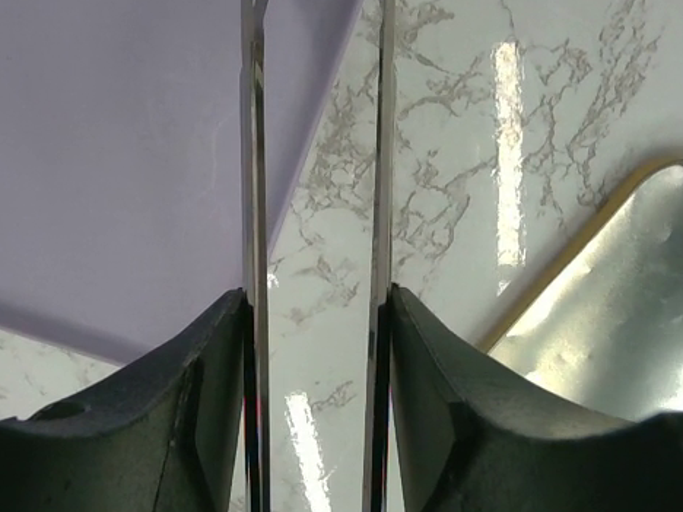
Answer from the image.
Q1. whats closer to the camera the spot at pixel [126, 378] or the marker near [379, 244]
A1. This photo doesn't show any marker.

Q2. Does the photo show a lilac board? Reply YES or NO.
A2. YES.

